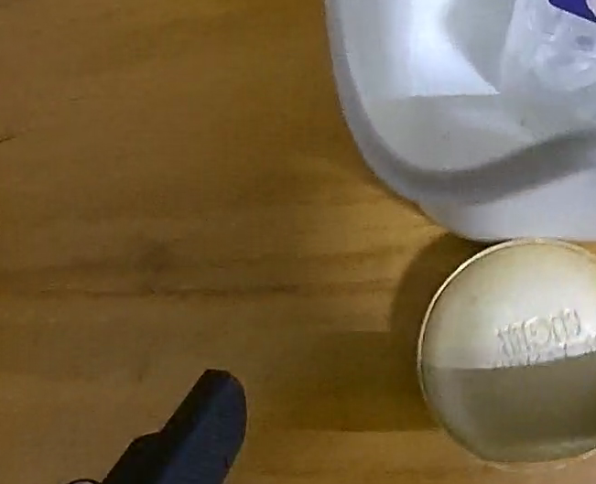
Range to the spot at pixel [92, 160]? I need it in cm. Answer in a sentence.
The distance from the camera to the spot at pixel [92, 160] is 17.0 cm.

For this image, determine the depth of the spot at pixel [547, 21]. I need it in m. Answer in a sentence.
Looking through the camera, the spot at pixel [547, 21] is about 0.109 m away.

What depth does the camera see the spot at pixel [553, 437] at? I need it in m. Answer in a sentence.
The spot at pixel [553, 437] is at a depth of 0.110 m.

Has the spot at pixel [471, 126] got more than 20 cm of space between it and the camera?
nope

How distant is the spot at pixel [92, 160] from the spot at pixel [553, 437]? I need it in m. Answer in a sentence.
A string stretched from the spot at pixel [553, 437] to the spot at pixel [92, 160] would measure 0.151 m.

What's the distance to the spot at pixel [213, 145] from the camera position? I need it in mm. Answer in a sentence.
The spot at pixel [213, 145] lies at roughly 160 mm from the camera.

